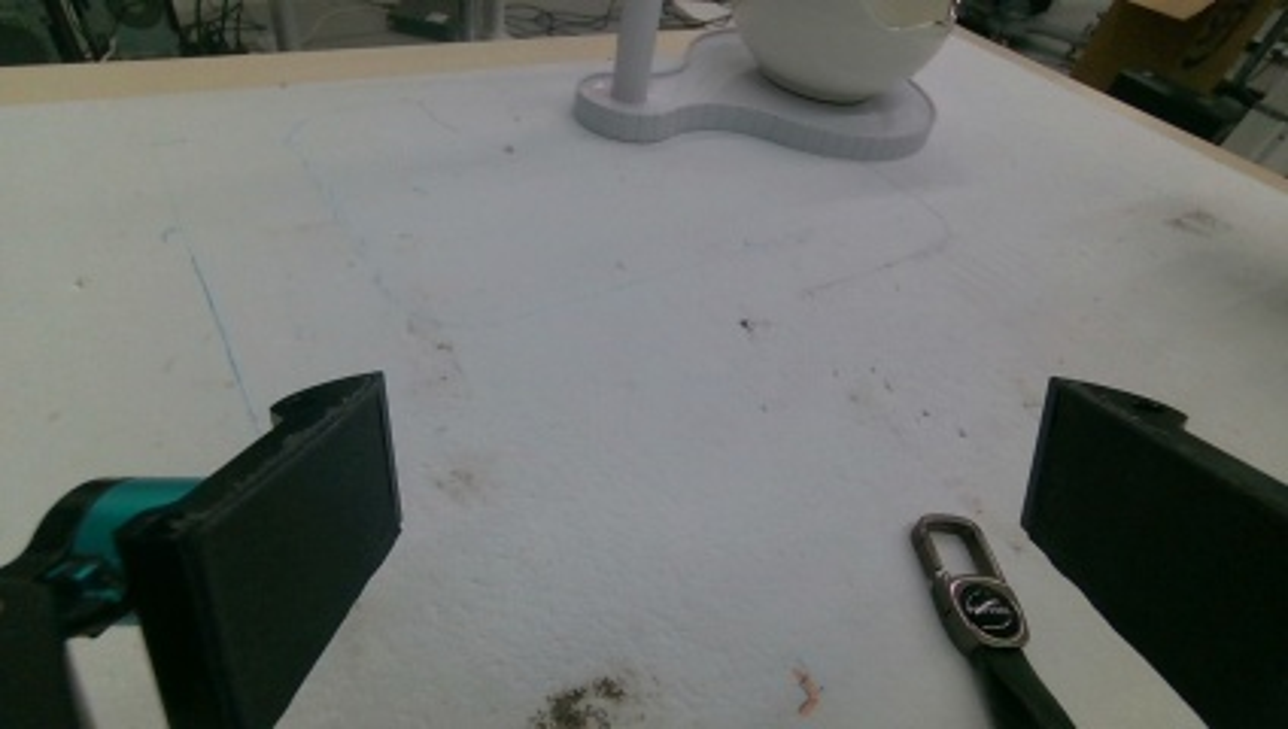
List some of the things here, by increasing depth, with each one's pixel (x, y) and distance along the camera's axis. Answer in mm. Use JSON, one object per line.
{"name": "black keychain strap", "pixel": [982, 615], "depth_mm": 177}
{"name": "white plastic stand", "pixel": [718, 83], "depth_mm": 405}

